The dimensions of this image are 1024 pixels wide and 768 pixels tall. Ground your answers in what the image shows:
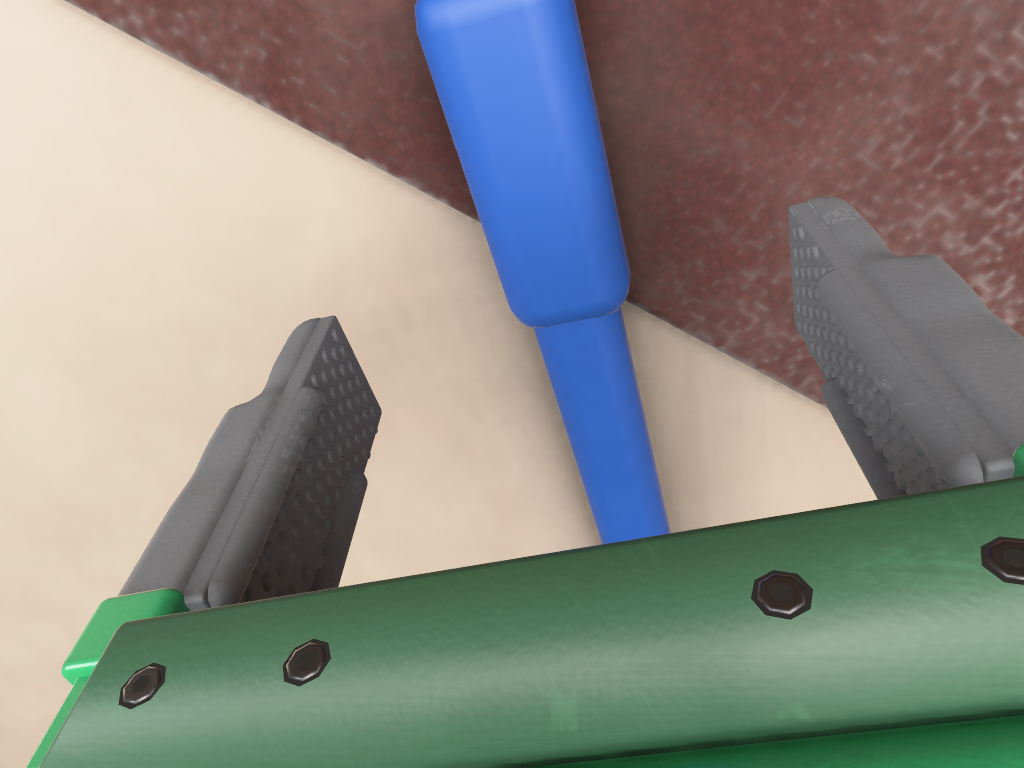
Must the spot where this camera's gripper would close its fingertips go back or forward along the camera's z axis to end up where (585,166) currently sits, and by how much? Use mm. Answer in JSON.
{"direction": "forward", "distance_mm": 26}

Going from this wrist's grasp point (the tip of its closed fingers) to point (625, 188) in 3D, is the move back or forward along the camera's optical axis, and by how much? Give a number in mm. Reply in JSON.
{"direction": "forward", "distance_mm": 54}

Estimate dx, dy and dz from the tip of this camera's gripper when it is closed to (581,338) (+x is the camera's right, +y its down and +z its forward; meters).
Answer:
(0.010, 0.000, 0.061)

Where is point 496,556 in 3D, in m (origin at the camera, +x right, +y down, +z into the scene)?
(-0.007, 0.077, 0.315)

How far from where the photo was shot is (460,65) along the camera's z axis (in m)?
0.16

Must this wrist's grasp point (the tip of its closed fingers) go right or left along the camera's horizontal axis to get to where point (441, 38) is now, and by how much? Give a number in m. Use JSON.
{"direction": "left", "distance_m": 0.027}

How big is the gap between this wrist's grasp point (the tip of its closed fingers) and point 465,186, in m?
0.08

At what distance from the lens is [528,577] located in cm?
6.7

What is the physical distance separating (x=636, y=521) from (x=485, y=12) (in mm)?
180

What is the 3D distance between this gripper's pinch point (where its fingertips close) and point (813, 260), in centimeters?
5.1

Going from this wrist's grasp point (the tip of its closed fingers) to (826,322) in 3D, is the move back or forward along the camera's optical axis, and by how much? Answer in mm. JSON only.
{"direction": "back", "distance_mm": 28}

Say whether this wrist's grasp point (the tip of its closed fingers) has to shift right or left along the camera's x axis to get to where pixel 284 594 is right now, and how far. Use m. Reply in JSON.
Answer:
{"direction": "left", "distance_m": 0.047}

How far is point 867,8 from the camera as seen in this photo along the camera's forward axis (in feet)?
0.58

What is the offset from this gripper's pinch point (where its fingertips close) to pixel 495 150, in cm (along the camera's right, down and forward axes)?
(-1.5, -4.4, 2.3)

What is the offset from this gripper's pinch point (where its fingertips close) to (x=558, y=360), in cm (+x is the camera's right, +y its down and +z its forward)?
(0.3, 0.7, 6.8)

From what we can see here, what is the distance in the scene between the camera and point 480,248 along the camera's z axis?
0.23 metres

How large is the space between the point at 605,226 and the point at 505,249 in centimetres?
2.8

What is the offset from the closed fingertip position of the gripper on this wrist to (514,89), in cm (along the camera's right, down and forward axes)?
(-1.1, -5.5, 1.4)

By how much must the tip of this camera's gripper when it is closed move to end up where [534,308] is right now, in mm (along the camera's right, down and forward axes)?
(-5, -8, 52)

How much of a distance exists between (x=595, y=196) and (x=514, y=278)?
0.03 metres
